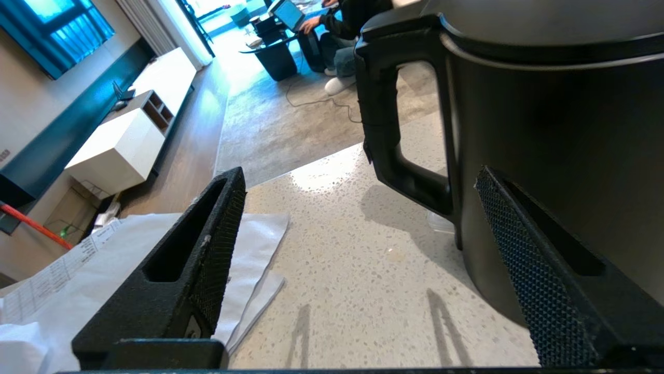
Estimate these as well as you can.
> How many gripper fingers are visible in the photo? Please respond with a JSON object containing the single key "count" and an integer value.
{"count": 2}
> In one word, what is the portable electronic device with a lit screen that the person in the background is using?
Laptop
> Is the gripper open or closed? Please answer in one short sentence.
The gripper is open.
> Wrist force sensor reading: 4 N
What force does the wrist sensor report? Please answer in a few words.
4 N
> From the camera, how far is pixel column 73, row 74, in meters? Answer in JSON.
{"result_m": 2.71}
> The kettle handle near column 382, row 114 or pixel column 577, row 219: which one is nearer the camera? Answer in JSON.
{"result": "pixel column 577, row 219"}
